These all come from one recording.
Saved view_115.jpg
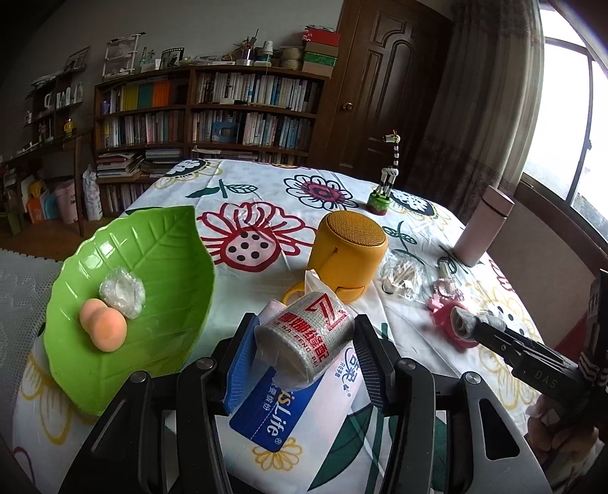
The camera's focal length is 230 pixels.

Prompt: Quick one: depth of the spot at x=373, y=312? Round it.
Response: 25 centimetres

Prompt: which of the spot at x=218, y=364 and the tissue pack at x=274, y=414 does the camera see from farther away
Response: The tissue pack at x=274, y=414

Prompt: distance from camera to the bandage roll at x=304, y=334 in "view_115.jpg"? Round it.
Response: 10 centimetres

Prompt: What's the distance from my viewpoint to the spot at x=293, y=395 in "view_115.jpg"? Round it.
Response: 12 centimetres

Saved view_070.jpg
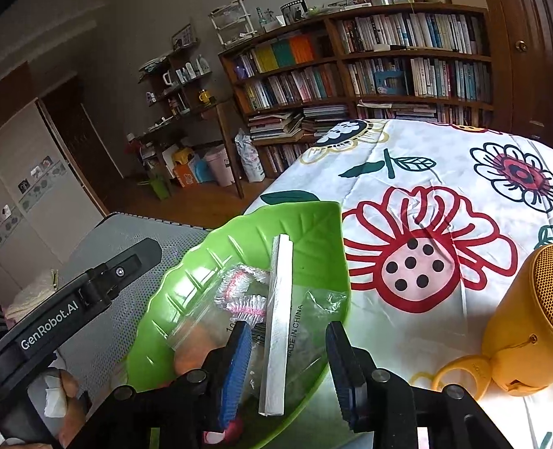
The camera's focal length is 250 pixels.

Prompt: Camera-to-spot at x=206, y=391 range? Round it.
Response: 7 centimetres

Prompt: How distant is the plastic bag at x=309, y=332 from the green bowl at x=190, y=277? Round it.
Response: 14 centimetres

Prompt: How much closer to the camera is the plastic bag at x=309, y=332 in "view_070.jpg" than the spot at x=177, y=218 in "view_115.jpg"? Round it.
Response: 11 centimetres

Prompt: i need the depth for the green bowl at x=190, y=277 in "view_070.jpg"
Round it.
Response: 23 centimetres

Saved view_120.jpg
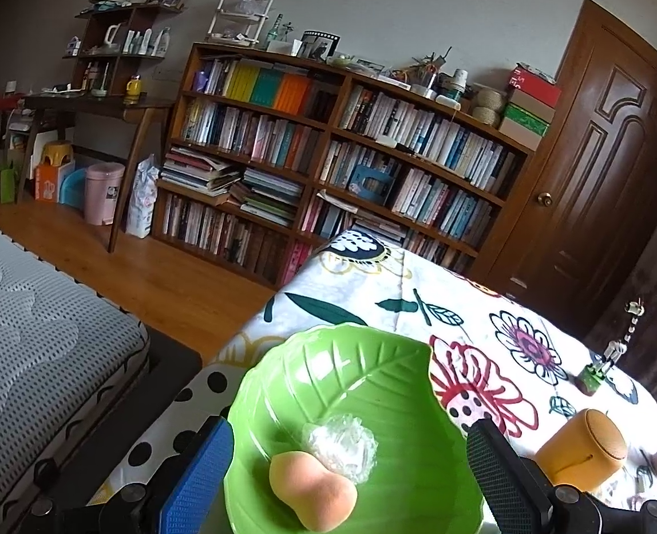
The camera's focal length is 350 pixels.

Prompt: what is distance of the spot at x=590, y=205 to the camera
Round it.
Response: 138 centimetres

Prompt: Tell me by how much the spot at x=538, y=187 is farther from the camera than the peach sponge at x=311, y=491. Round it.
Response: 127 centimetres

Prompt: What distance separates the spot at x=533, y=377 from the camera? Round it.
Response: 39 centimetres

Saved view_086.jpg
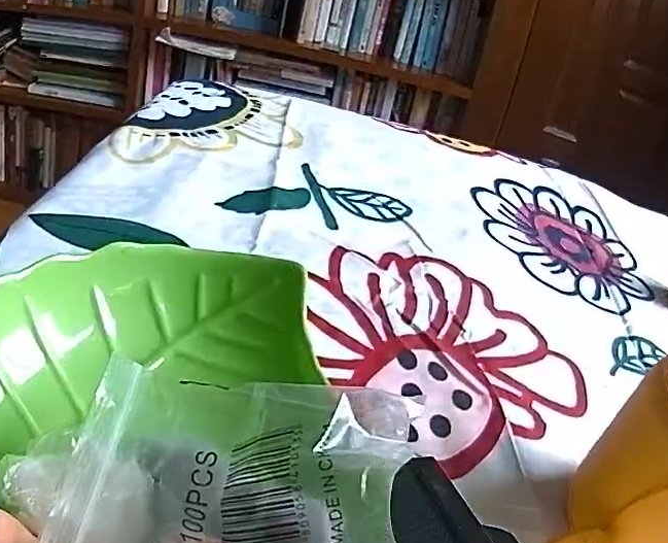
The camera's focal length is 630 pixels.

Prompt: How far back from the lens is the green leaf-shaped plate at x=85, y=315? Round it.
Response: 24 centimetres

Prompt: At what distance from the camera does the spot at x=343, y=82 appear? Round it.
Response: 146 centimetres

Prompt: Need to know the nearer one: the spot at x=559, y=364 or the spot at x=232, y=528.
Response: The spot at x=232, y=528

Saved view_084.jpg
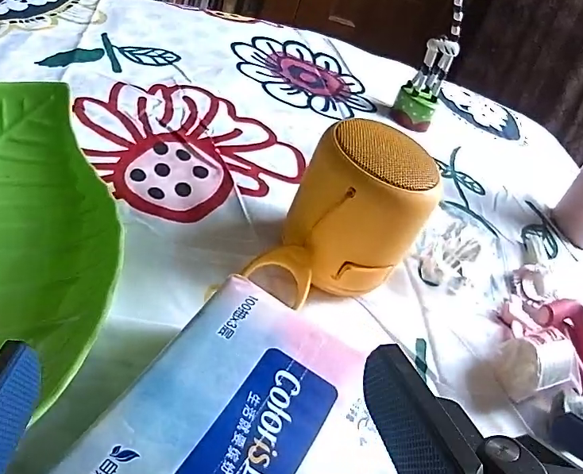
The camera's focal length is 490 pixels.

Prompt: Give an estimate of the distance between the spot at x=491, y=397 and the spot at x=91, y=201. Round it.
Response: 25 centimetres

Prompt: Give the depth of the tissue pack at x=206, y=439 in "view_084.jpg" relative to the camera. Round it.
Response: 14 centimetres

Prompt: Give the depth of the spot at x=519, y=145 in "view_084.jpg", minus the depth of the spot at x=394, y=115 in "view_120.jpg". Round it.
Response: -82 centimetres

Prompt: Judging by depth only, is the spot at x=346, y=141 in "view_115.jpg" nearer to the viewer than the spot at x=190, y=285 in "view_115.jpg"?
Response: No

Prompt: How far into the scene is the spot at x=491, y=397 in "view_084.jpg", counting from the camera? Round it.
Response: 26 centimetres

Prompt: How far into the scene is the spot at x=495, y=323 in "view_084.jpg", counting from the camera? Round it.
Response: 31 centimetres

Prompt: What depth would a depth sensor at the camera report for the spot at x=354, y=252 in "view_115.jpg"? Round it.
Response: 20 centimetres

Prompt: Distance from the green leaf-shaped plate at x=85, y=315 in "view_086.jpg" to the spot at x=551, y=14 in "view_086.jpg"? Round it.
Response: 158 centimetres

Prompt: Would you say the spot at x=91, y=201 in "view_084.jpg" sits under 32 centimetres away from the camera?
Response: Yes

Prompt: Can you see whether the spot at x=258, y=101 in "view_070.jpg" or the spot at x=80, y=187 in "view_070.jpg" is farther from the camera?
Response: The spot at x=80, y=187 in "view_070.jpg"

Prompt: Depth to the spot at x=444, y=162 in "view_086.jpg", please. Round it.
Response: 52 centimetres

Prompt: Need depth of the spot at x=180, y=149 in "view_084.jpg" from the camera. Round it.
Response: 32 centimetres

